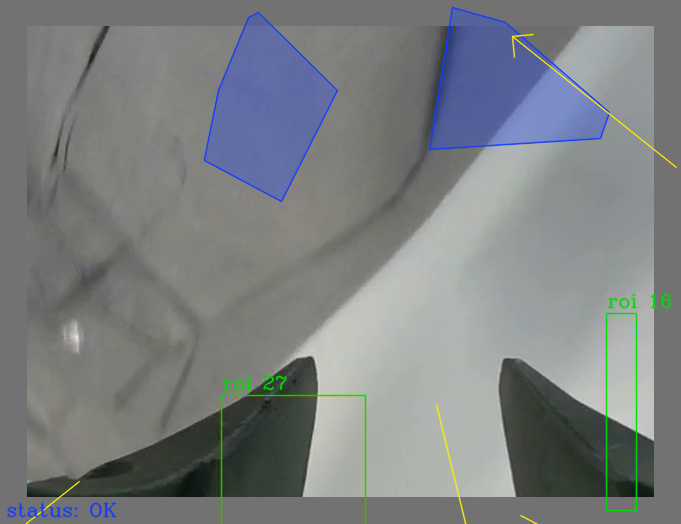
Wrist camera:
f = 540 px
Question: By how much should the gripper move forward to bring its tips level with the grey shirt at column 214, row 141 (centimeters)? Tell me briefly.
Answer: 14 cm or so.

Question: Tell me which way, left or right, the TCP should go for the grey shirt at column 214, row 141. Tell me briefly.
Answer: left

